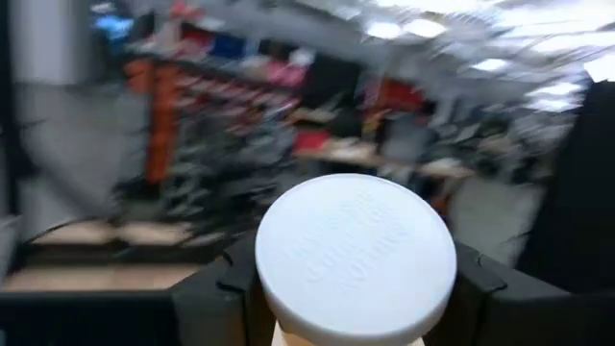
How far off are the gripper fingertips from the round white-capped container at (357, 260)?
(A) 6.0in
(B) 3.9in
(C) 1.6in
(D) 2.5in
C

